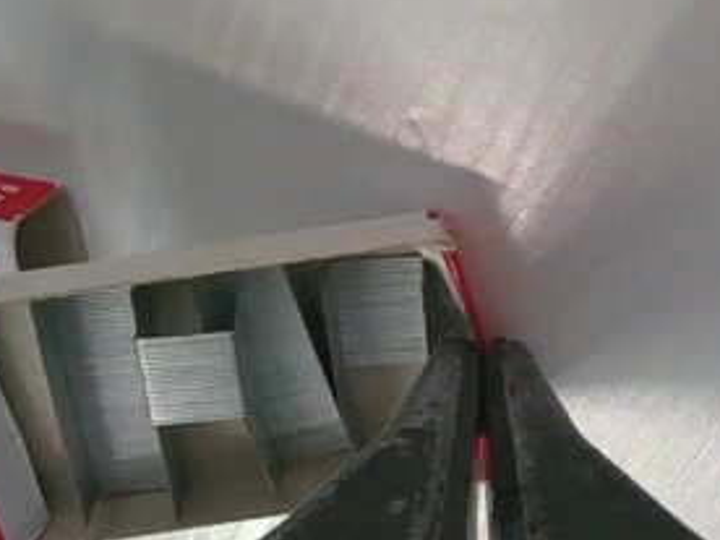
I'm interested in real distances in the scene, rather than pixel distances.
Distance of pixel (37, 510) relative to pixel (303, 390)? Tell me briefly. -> Estimated: 40mm.
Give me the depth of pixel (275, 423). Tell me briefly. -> It's 157mm away.
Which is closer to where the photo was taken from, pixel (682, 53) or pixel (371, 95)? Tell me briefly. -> That's pixel (682, 53).
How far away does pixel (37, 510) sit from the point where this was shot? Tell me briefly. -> Its depth is about 159mm.
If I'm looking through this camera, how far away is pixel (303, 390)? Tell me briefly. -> I'd estimate 153mm.
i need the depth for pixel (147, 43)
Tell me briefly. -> Maybe 149mm.
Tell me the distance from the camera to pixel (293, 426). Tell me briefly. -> About 157mm.
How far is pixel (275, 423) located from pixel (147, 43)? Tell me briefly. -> Roughly 54mm in a straight line.
